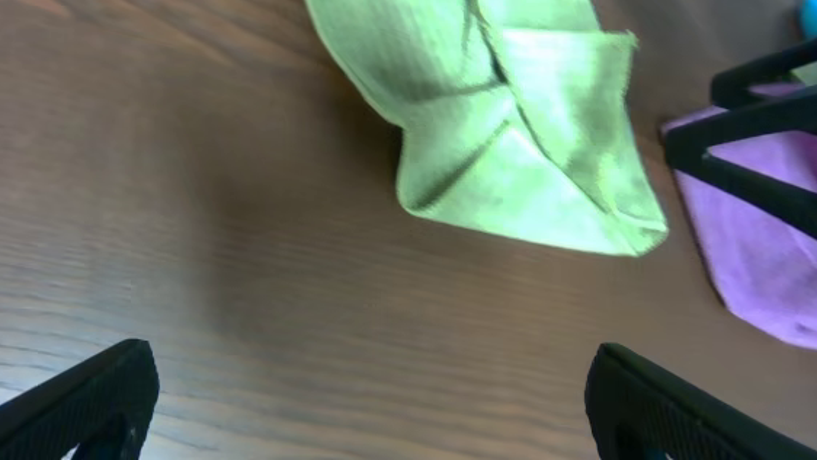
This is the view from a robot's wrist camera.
You're trying to reach the purple cloth seen at <765, 261>. Move left or right? Answer in JSON. Answer: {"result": "right"}
In the wrist camera image, what side-to-side and up-down translation aligns the tool tip with the small light-green terry cloth seen at <468, 44>? Give it in centimetres. Answer in JSON. Positive means right and down. Answer: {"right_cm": 6.1, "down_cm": -3.1}
How far ahead of the fingertips, along the approach axis, is the purple cloth seen at <765, 261>? Give it in centimetres. Answer in JSON. Answer: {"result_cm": 20.2}
